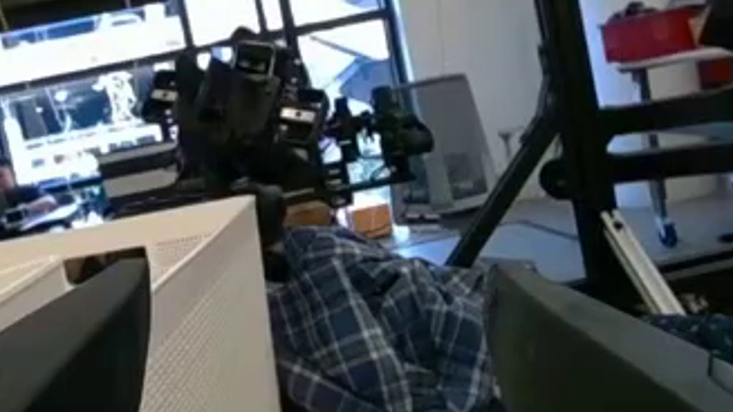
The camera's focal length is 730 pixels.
What's the camera-distance offset of the spot at pixel (478, 254) beyond the spot at pixel (169, 343)? Give it in centimeters. Around 48.9 cm
What's the camera-distance offset of the spot at pixel (518, 68) beyond the spot at pixel (97, 368)? Give it in centimeters. Around 497.1 cm
What's the camera-distance offset of the spot at pixel (220, 195) beyond the spot at pixel (113, 354)? Give it in centimeters. Around 64.8 cm
How much distance separates the camera from the spot at pixel (370, 245)? Give it in centimeters. Around 73.1 cm
distance from the spot at pixel (518, 68) to the spot at pixel (220, 195)? Give it in centimeters. Around 456.1 cm
Distance between the spot at pixel (478, 254) and the spot at pixel (113, 354) please
Give it in centimeters. Around 73.3 cm
